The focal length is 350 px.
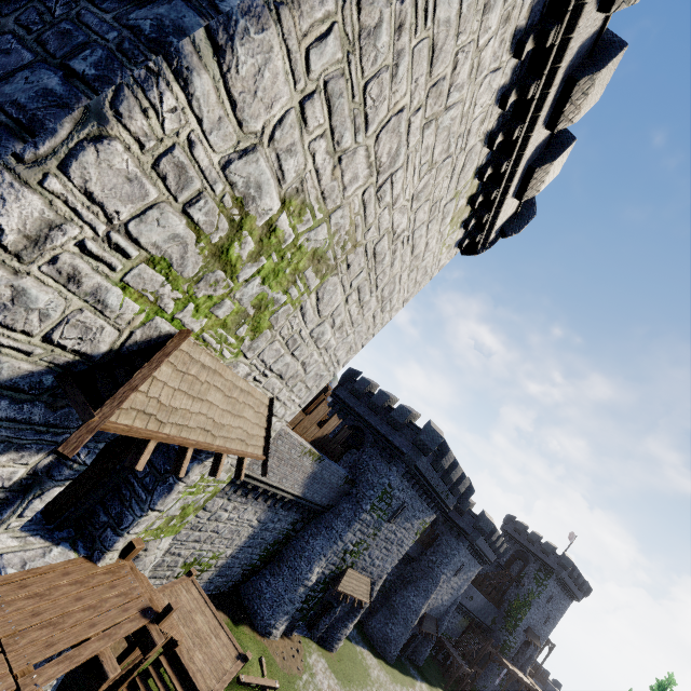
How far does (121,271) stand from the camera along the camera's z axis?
3.83 m

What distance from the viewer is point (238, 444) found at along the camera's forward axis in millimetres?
7582

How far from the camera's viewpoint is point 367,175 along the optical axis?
19.5ft

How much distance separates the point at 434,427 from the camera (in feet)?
81.6

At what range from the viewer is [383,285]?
31.7 feet

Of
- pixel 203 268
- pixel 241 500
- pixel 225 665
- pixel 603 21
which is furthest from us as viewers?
pixel 241 500

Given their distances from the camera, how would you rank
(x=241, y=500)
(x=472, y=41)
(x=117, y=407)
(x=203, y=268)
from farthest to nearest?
1. (x=241, y=500)
2. (x=472, y=41)
3. (x=203, y=268)
4. (x=117, y=407)

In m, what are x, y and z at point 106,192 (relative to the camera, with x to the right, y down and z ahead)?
(-2.24, -1.43, 3.23)

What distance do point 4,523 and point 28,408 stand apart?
2.02 metres

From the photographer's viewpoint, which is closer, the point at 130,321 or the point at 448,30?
the point at 130,321

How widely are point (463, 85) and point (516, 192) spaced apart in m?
6.37

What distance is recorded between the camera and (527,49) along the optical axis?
268 inches

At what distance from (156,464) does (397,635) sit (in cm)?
3854

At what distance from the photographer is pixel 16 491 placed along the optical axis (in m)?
4.79

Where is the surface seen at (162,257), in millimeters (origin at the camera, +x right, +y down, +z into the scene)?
(-2166, -1042, 4090)

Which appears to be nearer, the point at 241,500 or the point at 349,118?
the point at 349,118

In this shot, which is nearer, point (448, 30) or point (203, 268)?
point (203, 268)

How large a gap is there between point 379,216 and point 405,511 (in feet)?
84.5

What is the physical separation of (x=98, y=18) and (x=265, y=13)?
1.47 metres

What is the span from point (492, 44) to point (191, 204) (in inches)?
242

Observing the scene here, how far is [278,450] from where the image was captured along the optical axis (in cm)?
1616

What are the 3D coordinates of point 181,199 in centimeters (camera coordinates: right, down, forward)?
(-180, -161, 380)

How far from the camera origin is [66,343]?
154 inches
